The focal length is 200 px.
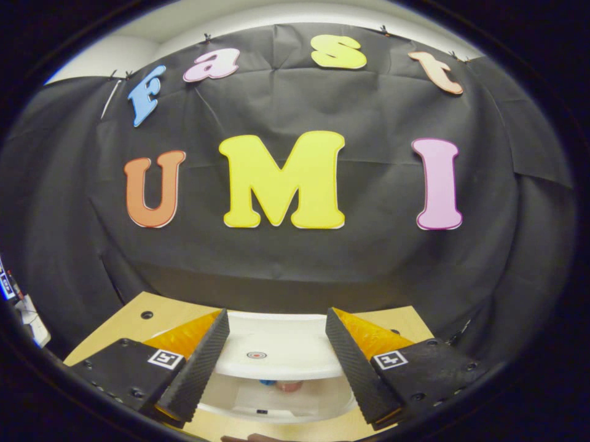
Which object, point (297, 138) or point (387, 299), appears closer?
point (297, 138)

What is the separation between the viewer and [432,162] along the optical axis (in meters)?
0.436

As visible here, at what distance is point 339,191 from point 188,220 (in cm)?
47.3

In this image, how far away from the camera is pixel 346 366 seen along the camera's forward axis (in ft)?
0.267

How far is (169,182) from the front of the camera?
0.555 meters

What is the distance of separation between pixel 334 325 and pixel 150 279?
848 millimetres

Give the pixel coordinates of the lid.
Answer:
(279, 353)

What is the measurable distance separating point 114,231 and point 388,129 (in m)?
1.113

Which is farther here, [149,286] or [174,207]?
[149,286]

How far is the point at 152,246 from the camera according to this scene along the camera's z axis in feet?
1.949

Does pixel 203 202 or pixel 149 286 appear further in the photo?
pixel 149 286

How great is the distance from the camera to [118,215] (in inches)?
22.29

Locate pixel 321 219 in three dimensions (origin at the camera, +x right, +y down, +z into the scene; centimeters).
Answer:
(7.4, -0.5, 54.1)

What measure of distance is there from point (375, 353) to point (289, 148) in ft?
1.742

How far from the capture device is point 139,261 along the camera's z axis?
0.608m

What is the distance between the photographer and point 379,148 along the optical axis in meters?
0.479

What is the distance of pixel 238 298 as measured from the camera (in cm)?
62.1

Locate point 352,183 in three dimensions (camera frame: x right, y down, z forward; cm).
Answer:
(15.6, -11.4, 51.1)
